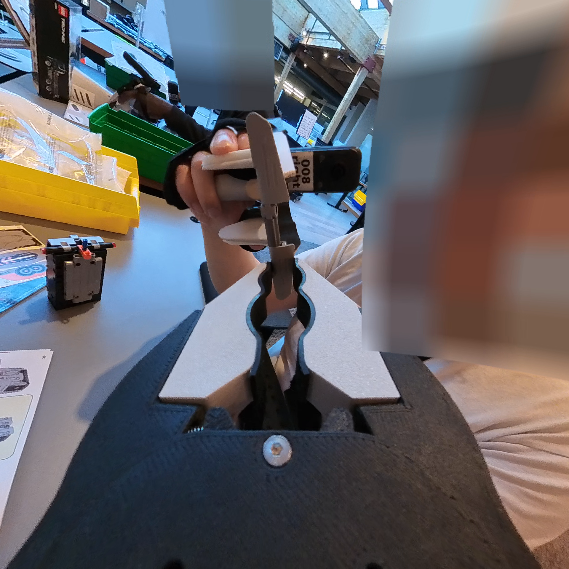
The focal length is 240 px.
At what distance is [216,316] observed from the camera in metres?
0.092

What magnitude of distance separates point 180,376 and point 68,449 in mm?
308

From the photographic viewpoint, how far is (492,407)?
0.858 feet

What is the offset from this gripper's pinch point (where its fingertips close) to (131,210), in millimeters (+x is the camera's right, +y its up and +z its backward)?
(-314, 138, -338)

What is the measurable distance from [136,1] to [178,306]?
6.052 meters

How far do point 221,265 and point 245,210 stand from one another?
0.550 ft

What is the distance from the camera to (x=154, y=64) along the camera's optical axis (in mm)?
1348

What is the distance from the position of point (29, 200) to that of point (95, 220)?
0.094 meters

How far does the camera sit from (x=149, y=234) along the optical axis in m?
0.576

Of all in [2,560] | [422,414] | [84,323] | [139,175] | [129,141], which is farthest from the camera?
[139,175]

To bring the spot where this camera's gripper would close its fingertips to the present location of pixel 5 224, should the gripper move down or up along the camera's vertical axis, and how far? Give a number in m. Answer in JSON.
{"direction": "up", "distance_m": 0.087}

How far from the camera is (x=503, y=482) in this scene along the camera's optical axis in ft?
0.752

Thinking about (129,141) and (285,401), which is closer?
(285,401)

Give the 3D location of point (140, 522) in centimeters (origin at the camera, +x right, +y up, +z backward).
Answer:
(-2.5, -4.1, -4.1)

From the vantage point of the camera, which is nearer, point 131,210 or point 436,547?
point 436,547

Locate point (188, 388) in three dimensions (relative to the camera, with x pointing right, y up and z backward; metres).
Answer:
(-0.027, -0.029, -0.067)

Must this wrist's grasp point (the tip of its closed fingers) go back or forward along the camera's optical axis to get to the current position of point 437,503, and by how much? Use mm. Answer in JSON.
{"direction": "back", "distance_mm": 110}

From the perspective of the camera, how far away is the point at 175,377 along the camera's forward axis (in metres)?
0.069

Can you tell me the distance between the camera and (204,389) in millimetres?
66

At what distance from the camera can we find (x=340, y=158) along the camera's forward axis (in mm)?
241

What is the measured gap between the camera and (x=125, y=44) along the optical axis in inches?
50.77

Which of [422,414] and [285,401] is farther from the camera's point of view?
[285,401]

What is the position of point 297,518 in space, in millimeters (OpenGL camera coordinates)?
(2, -41, -41)

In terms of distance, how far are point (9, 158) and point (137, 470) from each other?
0.634 m

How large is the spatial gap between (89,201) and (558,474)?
744mm

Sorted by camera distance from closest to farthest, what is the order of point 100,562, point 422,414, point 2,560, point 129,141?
point 100,562 < point 422,414 < point 2,560 < point 129,141

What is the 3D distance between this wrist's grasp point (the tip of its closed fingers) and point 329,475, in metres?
0.119
